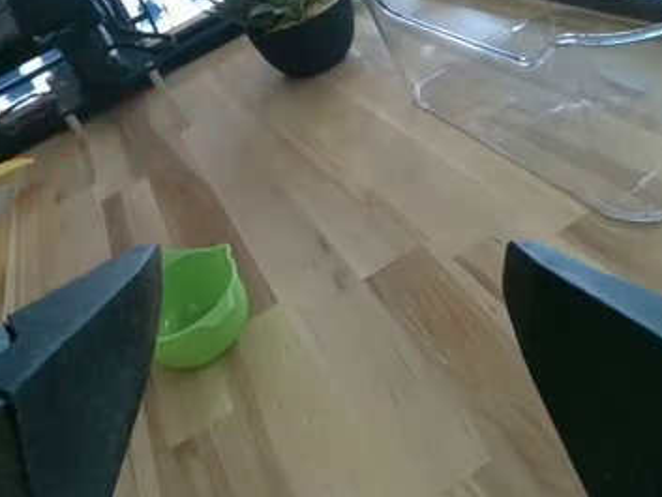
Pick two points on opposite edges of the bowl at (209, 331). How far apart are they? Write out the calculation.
Real size ≈ 6.5 cm
Opposite edges: (197, 366), (208, 249)
Apparent size = √((208 − 197)² + (366 − 249)²) = 118 px
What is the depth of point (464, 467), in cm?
22.9
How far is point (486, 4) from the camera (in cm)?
54.7
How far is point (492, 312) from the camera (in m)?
0.280
